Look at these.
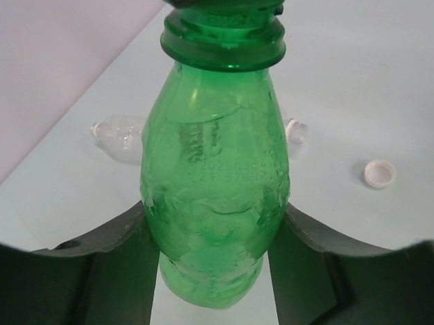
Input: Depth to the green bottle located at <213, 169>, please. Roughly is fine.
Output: About 84 millimeters
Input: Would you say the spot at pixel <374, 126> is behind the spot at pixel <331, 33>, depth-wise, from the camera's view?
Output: No
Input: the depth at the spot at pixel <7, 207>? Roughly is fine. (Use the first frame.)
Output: About 509 millimeters
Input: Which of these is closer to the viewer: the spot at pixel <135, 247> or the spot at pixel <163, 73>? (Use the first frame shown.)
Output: The spot at pixel <135, 247>
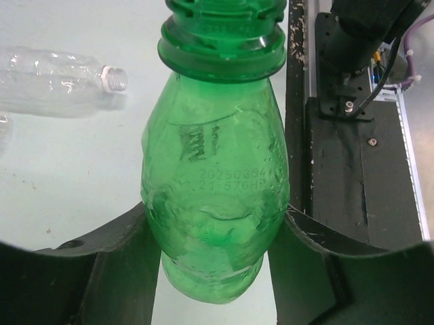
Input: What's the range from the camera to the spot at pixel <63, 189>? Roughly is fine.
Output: About 299 millimeters
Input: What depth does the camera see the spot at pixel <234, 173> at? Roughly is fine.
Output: About 83 millimeters
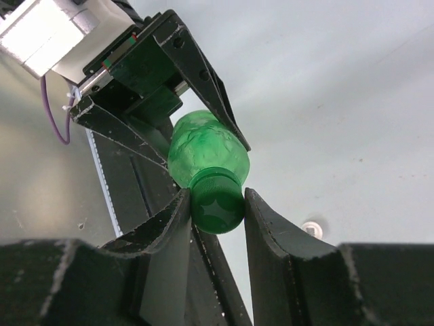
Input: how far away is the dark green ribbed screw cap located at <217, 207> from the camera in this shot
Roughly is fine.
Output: About 133 millimeters
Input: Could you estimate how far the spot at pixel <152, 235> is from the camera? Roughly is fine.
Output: About 83 millimeters
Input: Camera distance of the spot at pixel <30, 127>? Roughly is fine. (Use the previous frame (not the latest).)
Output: About 331 millimeters
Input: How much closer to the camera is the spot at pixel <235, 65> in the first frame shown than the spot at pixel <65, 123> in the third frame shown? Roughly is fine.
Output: 450 millimeters
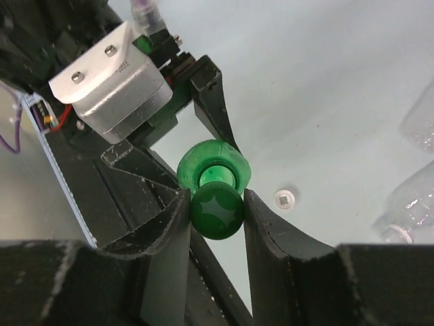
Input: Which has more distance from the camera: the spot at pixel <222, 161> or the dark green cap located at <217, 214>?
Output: The spot at pixel <222, 161>
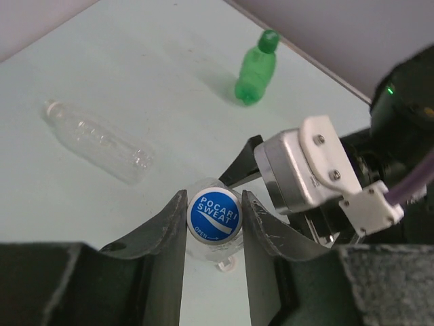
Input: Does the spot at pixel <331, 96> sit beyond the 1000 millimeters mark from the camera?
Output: No
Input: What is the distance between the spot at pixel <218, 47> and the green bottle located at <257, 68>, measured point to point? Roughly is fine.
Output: About 175 millimeters
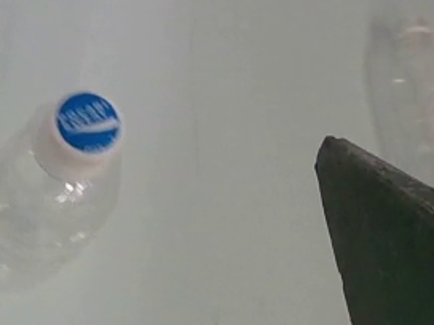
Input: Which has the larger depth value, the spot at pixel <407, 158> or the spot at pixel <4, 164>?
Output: The spot at pixel <407, 158>
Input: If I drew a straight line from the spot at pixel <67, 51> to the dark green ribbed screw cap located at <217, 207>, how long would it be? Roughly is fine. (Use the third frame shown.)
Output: About 109 millimeters
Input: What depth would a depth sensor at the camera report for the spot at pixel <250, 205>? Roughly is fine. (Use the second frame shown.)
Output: About 89 millimeters
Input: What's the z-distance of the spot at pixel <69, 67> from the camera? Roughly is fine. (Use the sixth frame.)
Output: About 456 millimeters
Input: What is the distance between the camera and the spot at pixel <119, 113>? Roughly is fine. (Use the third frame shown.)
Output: About 206 millimeters
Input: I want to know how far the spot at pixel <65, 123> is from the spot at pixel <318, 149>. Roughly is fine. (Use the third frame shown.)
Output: About 476 millimeters
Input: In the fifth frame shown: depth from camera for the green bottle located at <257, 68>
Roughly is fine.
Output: About 454 millimeters
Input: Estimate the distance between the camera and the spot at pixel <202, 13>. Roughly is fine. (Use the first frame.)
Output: About 64 millimeters
